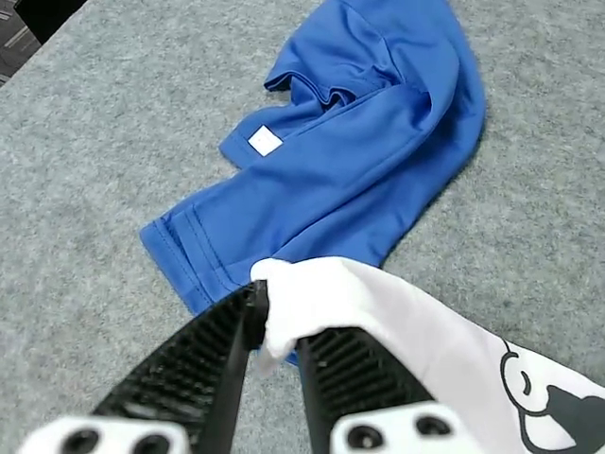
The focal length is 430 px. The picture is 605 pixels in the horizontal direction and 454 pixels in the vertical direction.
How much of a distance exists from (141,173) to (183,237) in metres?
0.079

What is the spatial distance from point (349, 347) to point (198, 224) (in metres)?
0.194

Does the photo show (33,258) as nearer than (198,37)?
Yes

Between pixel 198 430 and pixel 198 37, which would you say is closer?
pixel 198 430

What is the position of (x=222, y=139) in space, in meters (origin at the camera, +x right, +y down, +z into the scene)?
(-0.051, -0.061, 0.322)

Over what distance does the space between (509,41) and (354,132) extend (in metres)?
0.141

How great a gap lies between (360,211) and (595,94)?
0.167 meters

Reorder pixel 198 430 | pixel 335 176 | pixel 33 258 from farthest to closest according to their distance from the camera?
pixel 33 258, pixel 335 176, pixel 198 430

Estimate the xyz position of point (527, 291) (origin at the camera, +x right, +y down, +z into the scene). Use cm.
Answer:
(12.8, 3.8, 23.4)

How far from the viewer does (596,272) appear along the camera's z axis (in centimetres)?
23.0

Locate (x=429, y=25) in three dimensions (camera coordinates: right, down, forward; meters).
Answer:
(0.099, -0.140, 0.309)

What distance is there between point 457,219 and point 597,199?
0.077m

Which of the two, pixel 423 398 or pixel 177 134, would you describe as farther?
pixel 177 134

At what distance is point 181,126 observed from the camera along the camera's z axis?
1.106 feet

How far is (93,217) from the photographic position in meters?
0.317

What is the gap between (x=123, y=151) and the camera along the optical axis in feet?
1.112

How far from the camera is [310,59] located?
0.324 meters

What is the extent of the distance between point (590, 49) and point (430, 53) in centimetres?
10.5

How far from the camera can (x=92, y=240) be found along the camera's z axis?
30.8 centimetres

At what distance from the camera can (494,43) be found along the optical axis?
0.305 metres

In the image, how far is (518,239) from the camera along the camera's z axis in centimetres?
24.7

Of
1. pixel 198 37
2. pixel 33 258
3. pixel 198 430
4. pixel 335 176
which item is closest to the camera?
pixel 198 430

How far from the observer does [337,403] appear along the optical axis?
86 millimetres
